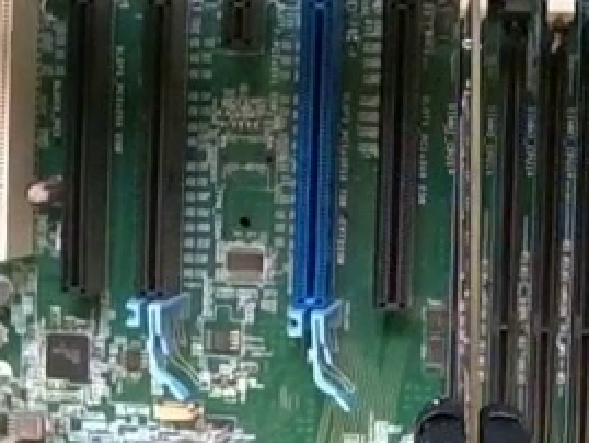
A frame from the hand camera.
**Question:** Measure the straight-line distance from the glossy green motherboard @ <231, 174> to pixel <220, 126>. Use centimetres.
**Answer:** Around 1.3 cm.

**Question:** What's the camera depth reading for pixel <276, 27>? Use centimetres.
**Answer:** Around 22.5 cm.

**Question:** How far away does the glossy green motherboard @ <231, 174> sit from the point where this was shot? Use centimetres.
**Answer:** Around 23.0 cm.

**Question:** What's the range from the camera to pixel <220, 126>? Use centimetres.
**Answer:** Around 23.0 cm.

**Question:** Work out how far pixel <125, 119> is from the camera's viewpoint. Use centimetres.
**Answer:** Around 23.3 cm.

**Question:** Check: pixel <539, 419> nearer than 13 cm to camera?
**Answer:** Nope.

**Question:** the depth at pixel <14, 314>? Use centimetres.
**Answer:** Around 24.3 cm.

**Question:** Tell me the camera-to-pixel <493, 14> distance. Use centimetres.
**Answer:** Around 21.0 cm.

